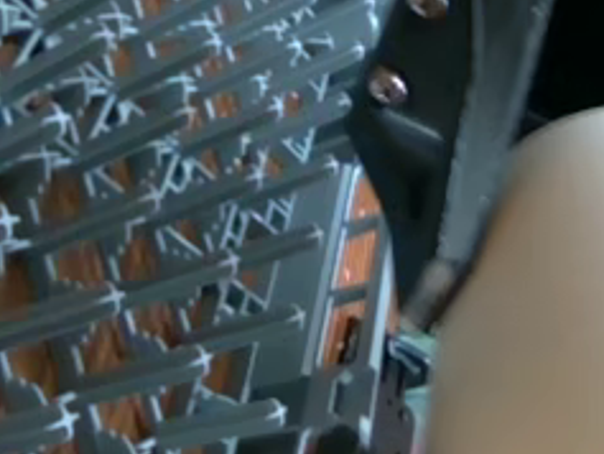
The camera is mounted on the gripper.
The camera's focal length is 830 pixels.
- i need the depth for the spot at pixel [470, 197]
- 11.1cm.
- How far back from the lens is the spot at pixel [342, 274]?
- 52.6cm.
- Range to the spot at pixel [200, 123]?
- 53.5cm.
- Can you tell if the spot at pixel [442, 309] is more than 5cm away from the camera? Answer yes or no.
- Yes.
